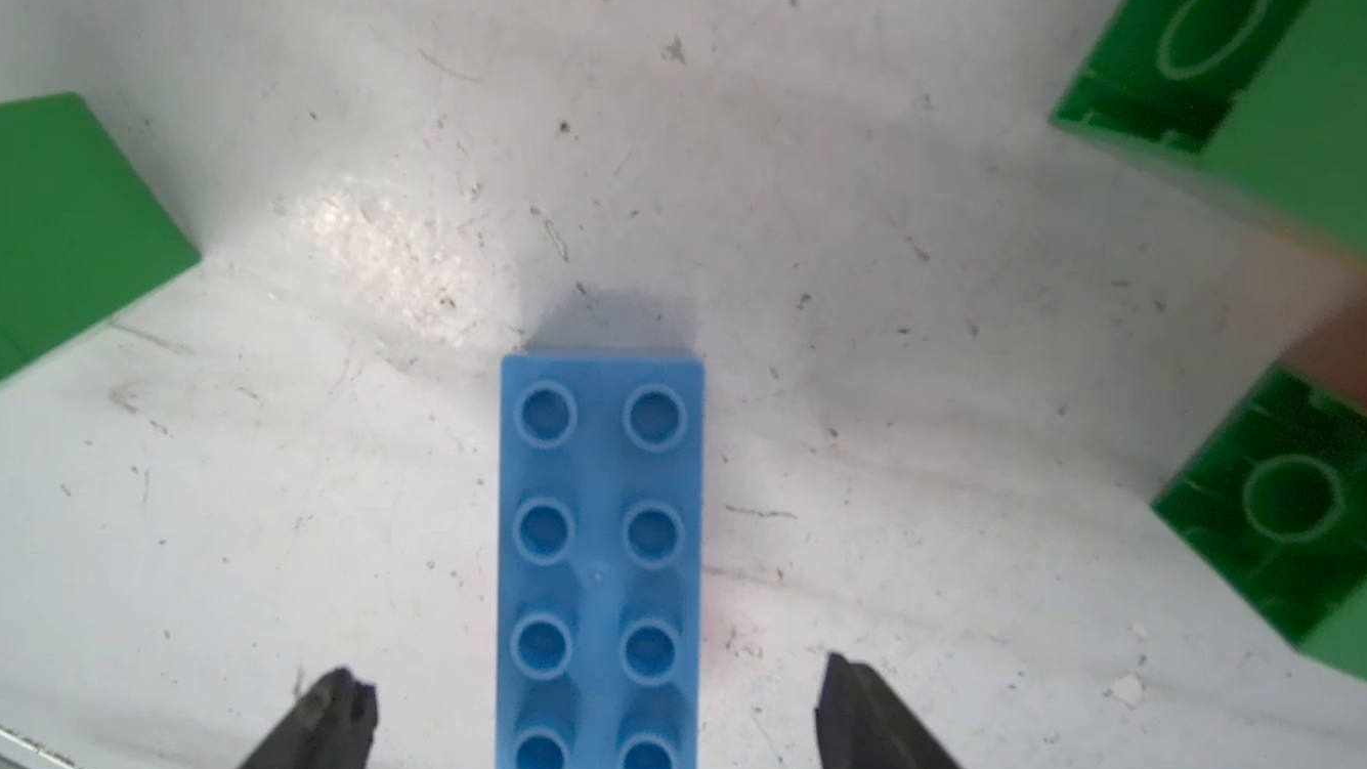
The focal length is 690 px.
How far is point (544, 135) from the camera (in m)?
0.11
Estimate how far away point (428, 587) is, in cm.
14.7
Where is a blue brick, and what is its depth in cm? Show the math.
Position in the image: (602, 416)
Edge pixels: (500, 574), (700, 578)
Apparent size = √((700 - 500)² + (578 - 574)²) = 200 px
Actual size ≈ 3.1 cm
Distance from the camera = focal length × actual size / apparent size = 690 × 3.1 / 200 = 10.7 cm
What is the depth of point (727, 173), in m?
0.11
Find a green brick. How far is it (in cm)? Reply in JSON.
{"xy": [1347, 53], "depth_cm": 7.3}
